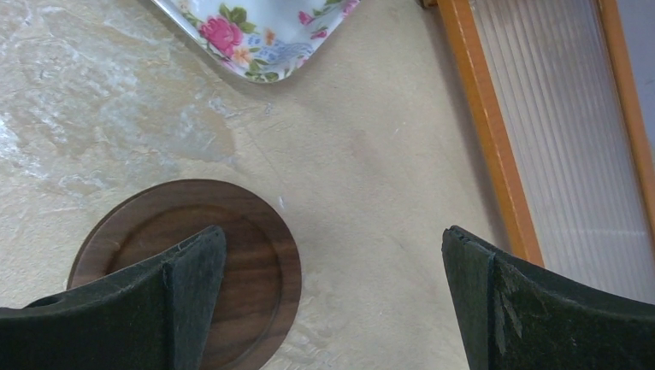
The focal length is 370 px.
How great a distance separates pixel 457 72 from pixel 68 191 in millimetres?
213

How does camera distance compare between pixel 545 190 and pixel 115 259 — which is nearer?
pixel 115 259

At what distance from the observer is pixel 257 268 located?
16.2 cm

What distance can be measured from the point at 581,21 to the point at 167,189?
1.079 ft

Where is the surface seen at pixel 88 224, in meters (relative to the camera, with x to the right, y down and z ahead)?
(-0.089, 0.015, 0.139)

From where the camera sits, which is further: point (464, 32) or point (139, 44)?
point (464, 32)

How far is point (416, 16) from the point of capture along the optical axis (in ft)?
0.718

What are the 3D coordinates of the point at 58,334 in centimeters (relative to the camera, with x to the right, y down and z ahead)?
(-4.4, 2.5, 6.1)

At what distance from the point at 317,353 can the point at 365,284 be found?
41mm

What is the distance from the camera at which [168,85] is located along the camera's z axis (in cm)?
15.5

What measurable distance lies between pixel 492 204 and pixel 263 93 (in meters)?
0.165

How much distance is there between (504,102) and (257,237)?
190 millimetres

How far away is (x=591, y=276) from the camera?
28.5 cm

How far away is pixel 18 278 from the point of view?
0.425ft

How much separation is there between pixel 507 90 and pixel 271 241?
7.56 inches

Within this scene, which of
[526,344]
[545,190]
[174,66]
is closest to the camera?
[526,344]

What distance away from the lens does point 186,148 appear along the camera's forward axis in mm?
157

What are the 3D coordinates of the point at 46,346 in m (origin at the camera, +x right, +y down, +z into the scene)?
(-0.044, 0.026, 0.059)

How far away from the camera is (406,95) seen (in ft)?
0.697

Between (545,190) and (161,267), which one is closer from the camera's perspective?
(161,267)

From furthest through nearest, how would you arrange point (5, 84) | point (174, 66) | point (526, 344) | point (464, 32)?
point (464, 32) > point (174, 66) > point (5, 84) > point (526, 344)

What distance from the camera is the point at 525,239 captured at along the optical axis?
22.6 cm

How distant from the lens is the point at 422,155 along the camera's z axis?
0.216m
